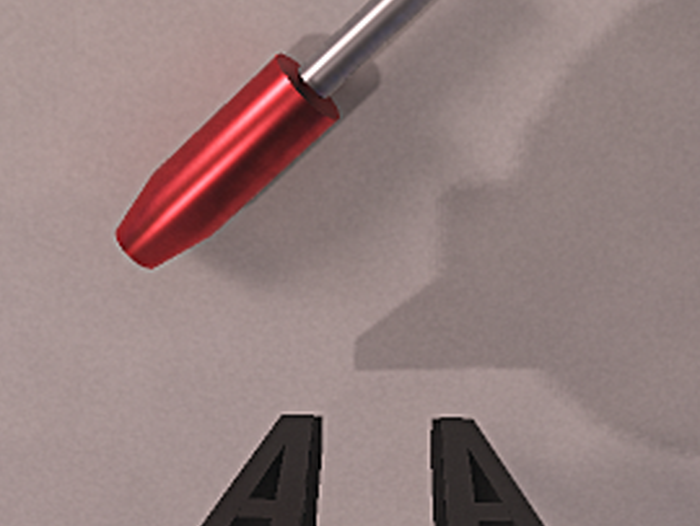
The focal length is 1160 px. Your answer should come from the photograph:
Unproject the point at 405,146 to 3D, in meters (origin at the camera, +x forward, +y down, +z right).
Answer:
(0.119, -0.012, 0.006)

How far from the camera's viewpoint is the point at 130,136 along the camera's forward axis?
118mm

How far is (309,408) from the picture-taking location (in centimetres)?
13.3

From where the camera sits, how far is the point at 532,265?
4.93 inches

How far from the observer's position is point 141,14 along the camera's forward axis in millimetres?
112

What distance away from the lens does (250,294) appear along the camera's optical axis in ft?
0.415

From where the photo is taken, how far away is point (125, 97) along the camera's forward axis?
11.6cm

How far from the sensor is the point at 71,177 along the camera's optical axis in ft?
0.394

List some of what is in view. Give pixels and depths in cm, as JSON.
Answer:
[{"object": "plug", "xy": [268, 123], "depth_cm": 10.8}]

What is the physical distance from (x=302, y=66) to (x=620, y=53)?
3.2cm

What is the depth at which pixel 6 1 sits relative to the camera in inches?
4.39

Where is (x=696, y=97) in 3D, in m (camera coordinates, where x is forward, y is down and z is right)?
(0.116, -0.017, 0.035)
